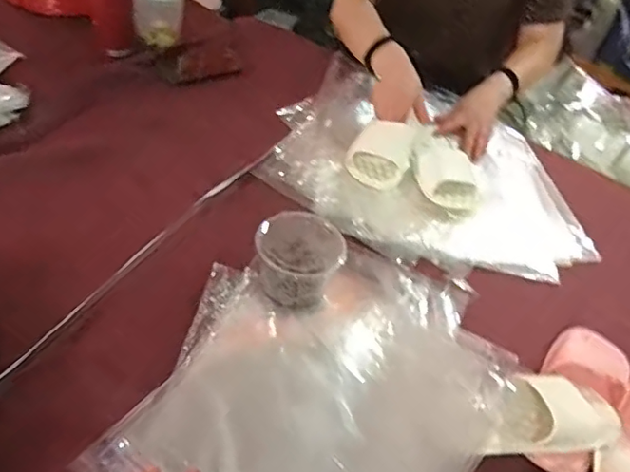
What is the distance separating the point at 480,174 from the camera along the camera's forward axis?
38.07 inches

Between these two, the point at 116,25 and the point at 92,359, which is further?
the point at 116,25

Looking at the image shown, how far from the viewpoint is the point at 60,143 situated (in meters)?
0.823

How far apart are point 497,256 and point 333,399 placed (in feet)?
1.301

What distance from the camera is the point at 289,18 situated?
2.271 meters

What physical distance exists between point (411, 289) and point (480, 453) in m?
0.232

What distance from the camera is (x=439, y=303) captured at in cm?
74.1

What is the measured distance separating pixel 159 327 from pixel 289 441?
0.720 ft

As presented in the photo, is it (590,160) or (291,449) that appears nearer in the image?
(291,449)

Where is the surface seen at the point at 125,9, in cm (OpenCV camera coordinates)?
(-38.7, -46.2, 111.3)

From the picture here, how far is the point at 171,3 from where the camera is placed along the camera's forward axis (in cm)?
98.7

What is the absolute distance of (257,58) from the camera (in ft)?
3.534

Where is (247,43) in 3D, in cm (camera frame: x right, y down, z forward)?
(-13.7, -38.6, 110.5)

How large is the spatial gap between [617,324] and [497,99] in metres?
0.456

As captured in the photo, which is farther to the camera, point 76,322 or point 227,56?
point 227,56

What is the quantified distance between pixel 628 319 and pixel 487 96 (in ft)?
1.496

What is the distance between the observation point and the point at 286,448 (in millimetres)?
579

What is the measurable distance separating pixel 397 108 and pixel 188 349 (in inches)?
21.03

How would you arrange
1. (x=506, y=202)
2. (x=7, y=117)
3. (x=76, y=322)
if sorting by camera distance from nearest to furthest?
(x=76, y=322), (x=7, y=117), (x=506, y=202)

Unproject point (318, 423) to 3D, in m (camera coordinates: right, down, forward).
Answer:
(0.004, 0.210, 0.605)

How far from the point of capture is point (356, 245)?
2.592 feet

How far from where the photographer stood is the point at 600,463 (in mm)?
613

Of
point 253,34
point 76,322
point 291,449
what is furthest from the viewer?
point 253,34
